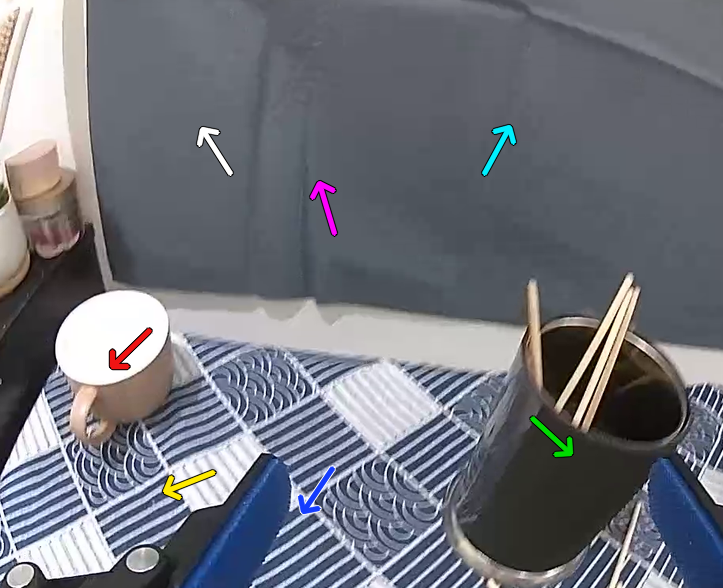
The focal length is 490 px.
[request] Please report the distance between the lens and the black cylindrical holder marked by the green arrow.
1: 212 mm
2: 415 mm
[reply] 1: 212 mm
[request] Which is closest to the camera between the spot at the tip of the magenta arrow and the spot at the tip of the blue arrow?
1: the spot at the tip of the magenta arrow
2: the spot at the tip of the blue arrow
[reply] 2: the spot at the tip of the blue arrow
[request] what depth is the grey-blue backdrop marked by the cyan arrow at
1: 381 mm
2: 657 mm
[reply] 1: 381 mm
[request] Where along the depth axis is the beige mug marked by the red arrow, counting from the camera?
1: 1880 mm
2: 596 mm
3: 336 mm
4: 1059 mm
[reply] 3: 336 mm
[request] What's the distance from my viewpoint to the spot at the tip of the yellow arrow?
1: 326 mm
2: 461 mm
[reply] 1: 326 mm
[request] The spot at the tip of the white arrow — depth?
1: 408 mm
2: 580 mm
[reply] 1: 408 mm
